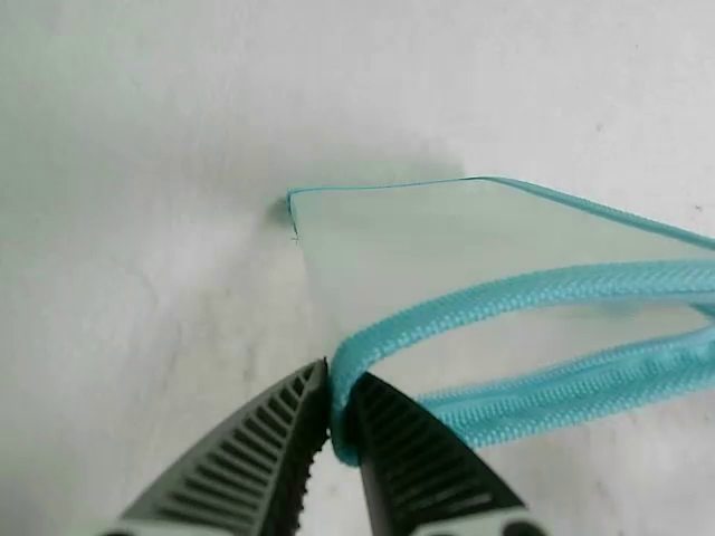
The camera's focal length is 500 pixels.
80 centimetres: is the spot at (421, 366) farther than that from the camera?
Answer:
no
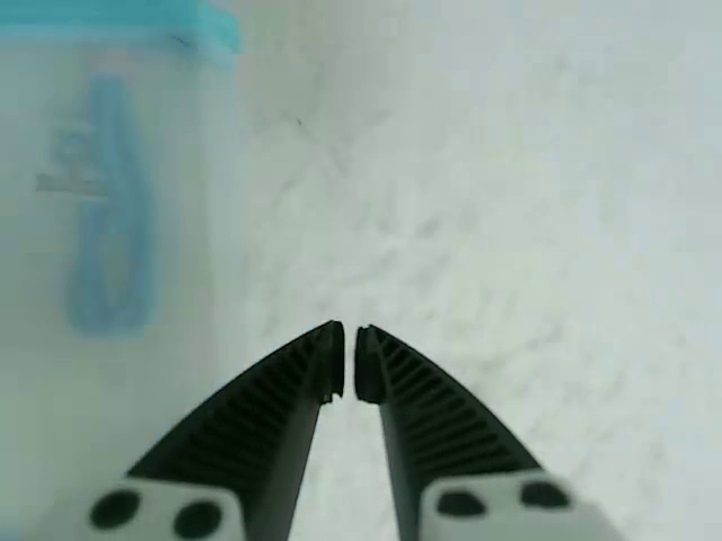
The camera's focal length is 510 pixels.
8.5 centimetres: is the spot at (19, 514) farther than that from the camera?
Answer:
yes
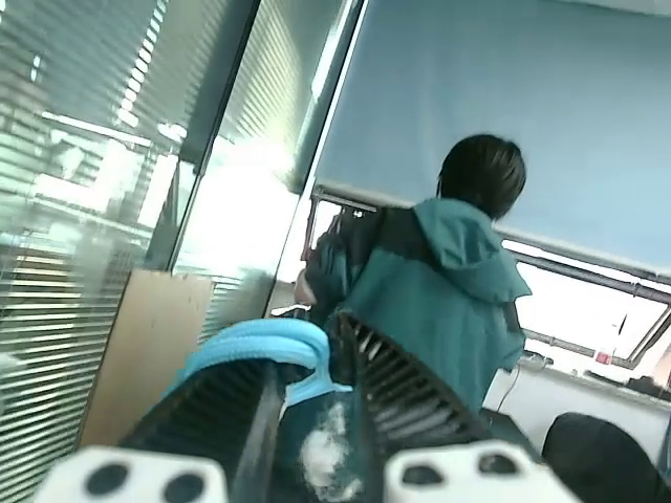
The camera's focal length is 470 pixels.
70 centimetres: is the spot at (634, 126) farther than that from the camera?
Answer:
yes
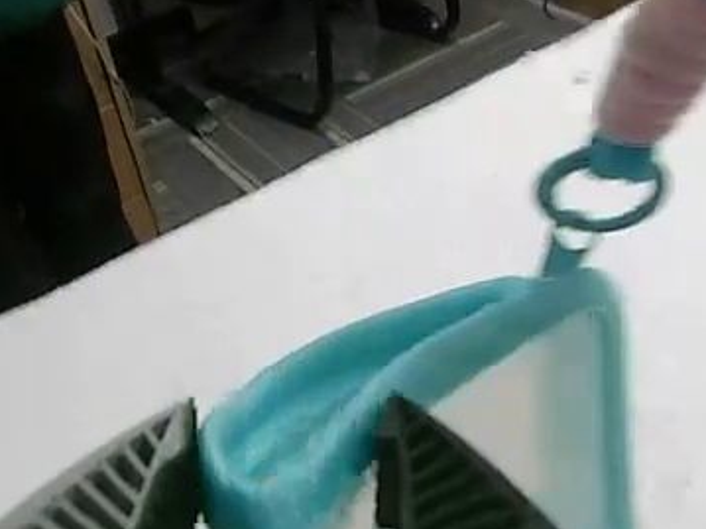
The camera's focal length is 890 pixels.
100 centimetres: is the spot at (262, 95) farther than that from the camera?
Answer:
yes
